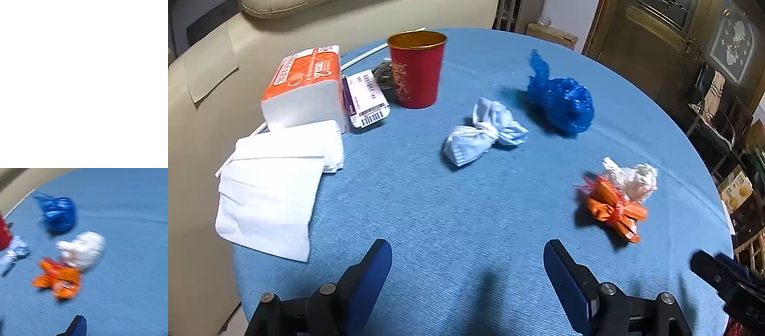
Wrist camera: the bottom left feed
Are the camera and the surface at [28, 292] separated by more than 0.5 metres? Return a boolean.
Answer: False
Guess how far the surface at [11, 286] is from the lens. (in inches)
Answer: The camera is separated from the surface at [11, 286] by 11.1 inches.
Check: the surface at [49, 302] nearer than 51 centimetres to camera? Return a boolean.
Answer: True
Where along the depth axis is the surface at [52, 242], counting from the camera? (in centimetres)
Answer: The distance between the lens and the surface at [52, 242] is 32.0 centimetres.
